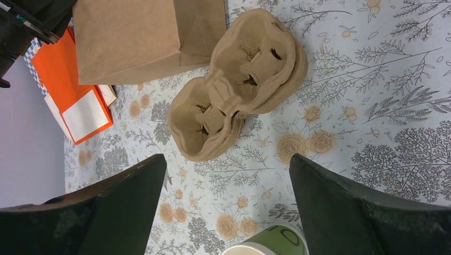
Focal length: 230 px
**Question:** Do we move right or left to line up with the brown pulp cup carrier near (256, 75)?
**Answer:** Right

**Question:** How far must I translate sideways so my jaws align with the brown paper bag near (146, 40), in centimeters?
**Answer:** Left 11.0 centimetres

**Question:** depth of the brown pulp cup carrier near (256, 75)
Measure in centimeters.
**Answer:** 31.0 centimetres

**Question:** If the hand keeps moving straight where it points, how far until the fingertips are level with the brown paper bag near (146, 40), in centimeters?
**Answer:** 21.1 centimetres

